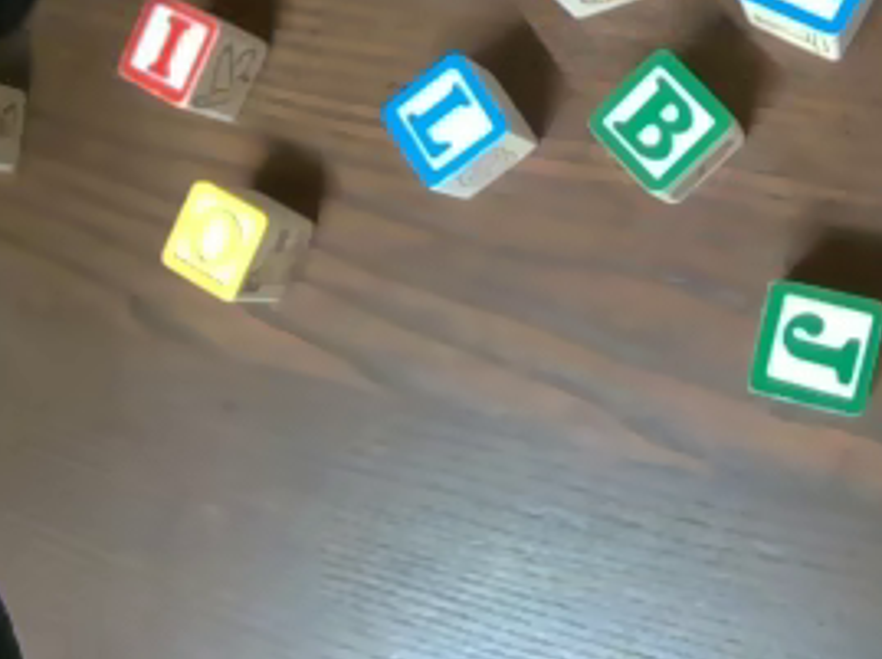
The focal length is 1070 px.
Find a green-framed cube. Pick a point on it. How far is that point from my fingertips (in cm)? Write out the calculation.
Where the fingertips would meet: pixel (517, 637), depth ~ 9.5 cm
Green-framed cube: pixel (818, 332), depth ~ 27.5 cm
Forward = object depth - fingertip depth = 27.5 - 9.5 = 18.0 cm
Right of the fingertips ~ 7.7 cm
Down from the fingertips ~ -1.3 cm
Straight-line distance = sqrt(forward**2 + right**2 + down**2) = sqrt(18.0**2 + 7.7**2 + (-1.3)**2) = 19.6 cm
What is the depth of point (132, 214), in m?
0.377
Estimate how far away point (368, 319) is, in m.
0.347
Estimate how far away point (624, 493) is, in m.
0.318
